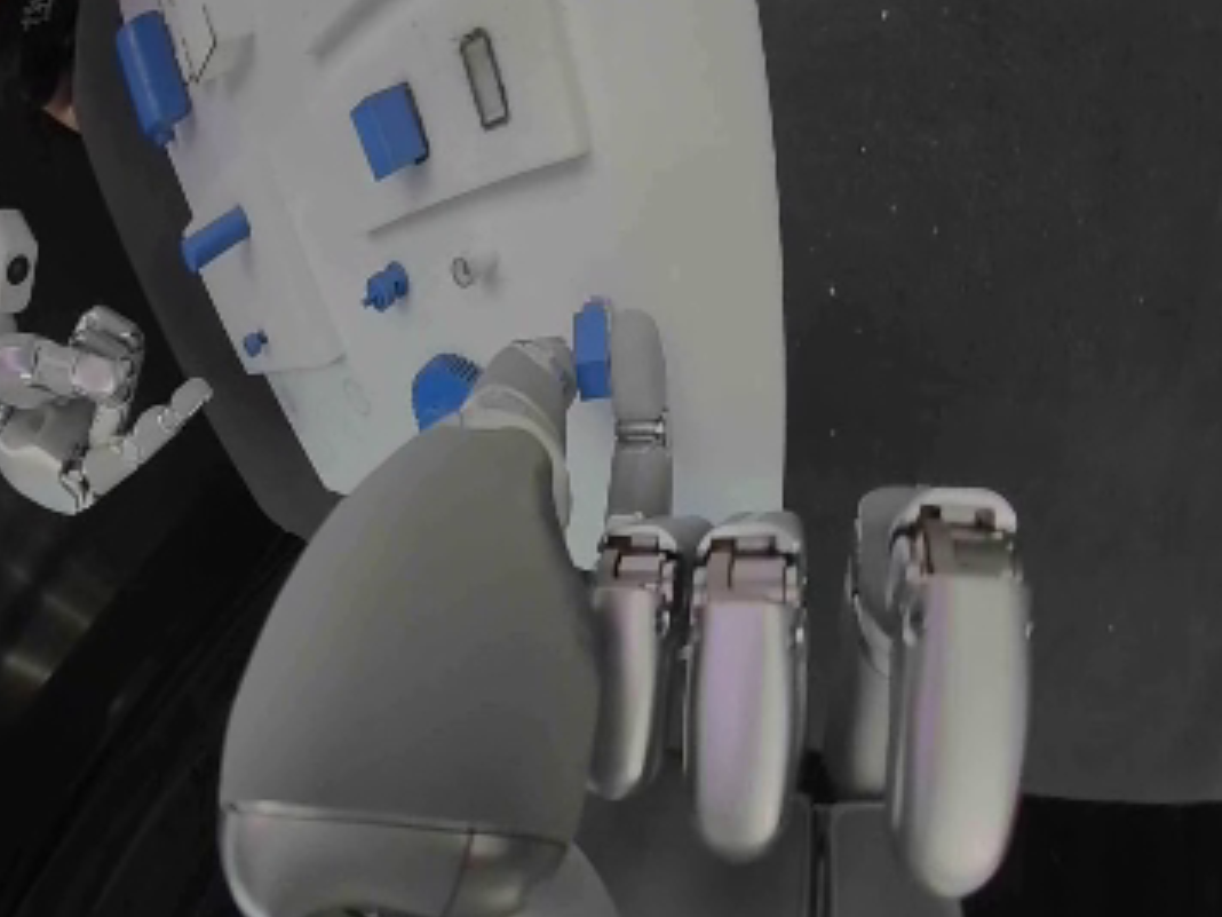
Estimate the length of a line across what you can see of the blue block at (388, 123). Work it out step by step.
Actual size ≈ 2.3 cm
Edges: (377, 93), (405, 166)
Size in the image = √((405 - 377)² + (166 - 93)²) = 78 px
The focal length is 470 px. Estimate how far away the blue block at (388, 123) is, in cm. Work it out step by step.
Depth = focal length × actual size / size in the image = 470 × 2.3 / 78 = 13.9 cm
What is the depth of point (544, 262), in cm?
16.0
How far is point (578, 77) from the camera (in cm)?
11.8
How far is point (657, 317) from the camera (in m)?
0.15
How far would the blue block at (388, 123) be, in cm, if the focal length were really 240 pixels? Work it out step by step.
Depth = focal length × actual size / size in the image = 240 × 2.3 / 78 = 7.1 cm
